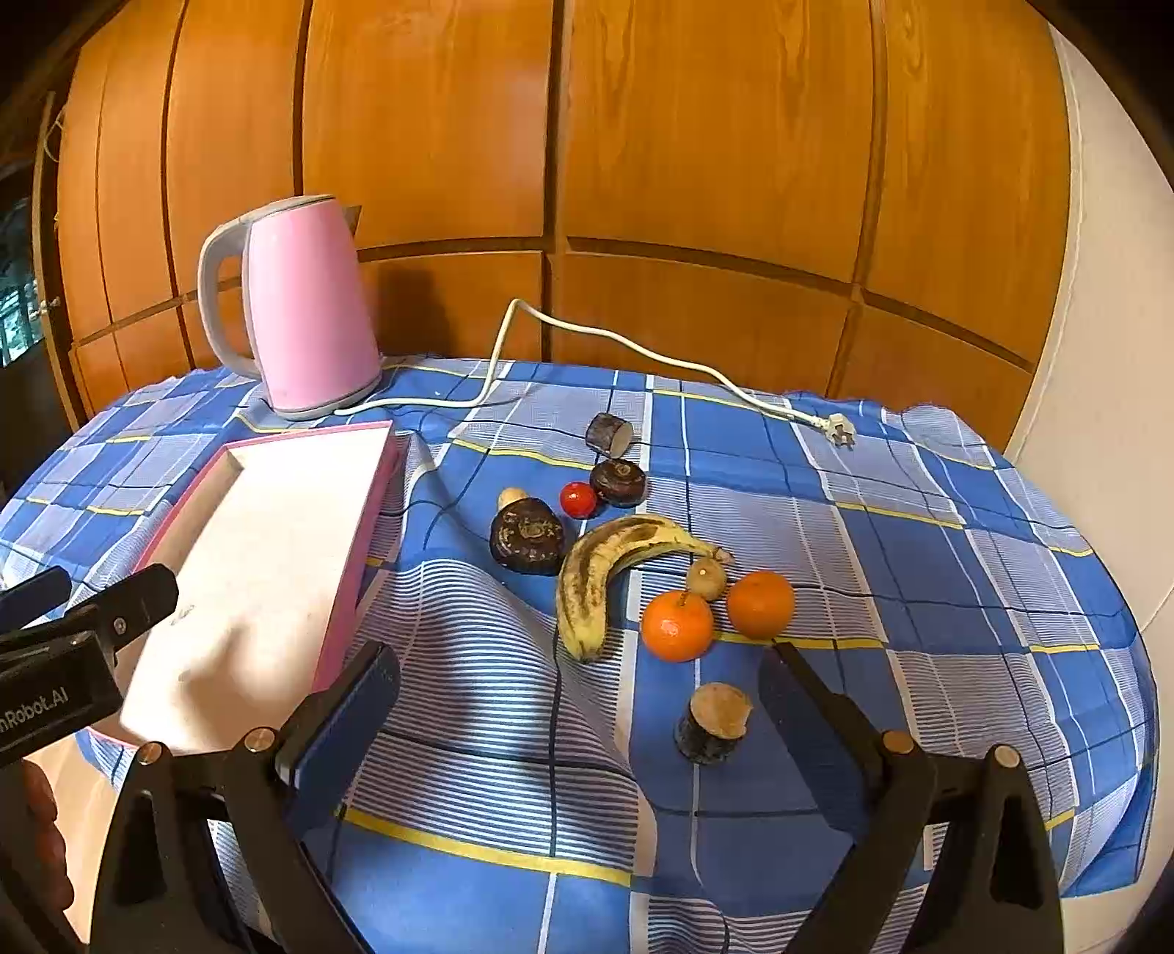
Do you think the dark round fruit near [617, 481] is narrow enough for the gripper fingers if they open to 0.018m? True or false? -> False.
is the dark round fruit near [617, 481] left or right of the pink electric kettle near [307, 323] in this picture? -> Right.
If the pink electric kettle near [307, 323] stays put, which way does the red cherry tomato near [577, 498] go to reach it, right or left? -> Left.
